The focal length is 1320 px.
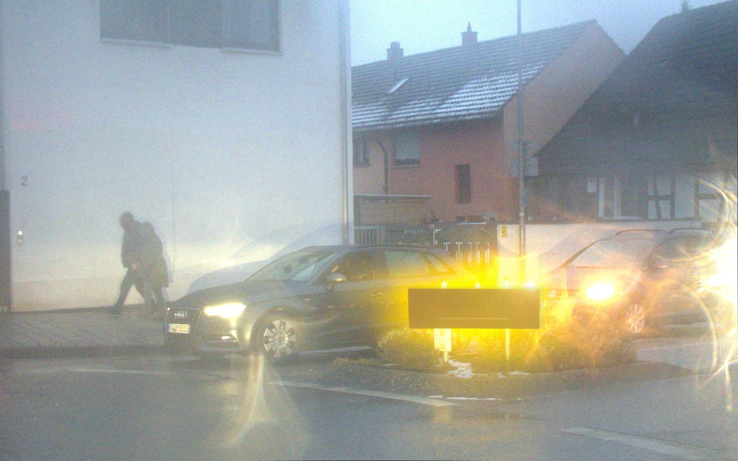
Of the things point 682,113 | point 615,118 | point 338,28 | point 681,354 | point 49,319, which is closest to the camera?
point 681,354

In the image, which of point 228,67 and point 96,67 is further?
point 228,67

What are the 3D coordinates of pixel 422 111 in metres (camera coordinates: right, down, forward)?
(2.26, -4.57, 53.25)

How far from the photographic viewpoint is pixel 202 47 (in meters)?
23.7

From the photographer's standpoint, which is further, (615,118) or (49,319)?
(615,118)

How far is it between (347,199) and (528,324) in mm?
12780

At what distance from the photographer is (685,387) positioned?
12.9m

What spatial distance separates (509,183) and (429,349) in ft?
116

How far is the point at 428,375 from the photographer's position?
1290cm

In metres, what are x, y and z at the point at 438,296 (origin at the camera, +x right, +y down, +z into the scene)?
(0.71, 0.69, 13.02)

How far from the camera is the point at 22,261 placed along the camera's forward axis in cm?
2150

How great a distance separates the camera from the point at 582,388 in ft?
41.1

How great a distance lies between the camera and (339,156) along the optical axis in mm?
25650

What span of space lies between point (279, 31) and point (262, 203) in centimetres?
328

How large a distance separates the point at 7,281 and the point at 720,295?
11.3 meters

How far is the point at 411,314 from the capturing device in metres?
13.0

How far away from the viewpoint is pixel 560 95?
4853cm

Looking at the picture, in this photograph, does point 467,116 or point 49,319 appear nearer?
point 49,319

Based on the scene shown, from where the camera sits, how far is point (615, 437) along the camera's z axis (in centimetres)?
973

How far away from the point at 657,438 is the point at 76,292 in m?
14.2

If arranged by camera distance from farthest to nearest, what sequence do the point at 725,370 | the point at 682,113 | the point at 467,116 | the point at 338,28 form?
the point at 467,116 > the point at 682,113 > the point at 338,28 > the point at 725,370

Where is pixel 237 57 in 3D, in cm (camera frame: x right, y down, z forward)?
(-236, -308, 2414)

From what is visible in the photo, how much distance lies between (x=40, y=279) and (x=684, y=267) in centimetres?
1030
